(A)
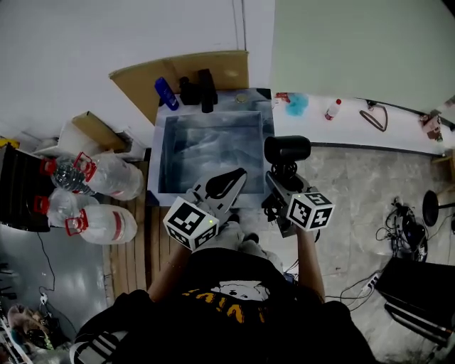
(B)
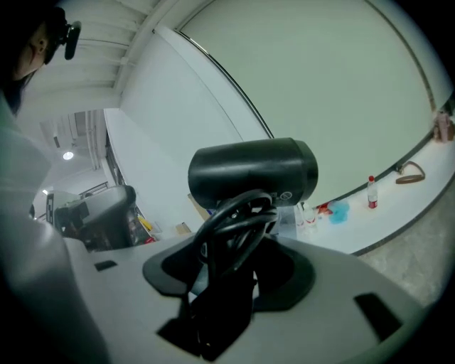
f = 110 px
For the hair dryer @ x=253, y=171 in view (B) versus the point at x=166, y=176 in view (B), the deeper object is the point at x=166, y=176 in view (B).
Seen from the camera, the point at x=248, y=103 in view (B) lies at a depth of 20.0 in.
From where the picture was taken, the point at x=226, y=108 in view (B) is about 17.7 in away.
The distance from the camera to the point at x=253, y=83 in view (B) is 19.2 in.
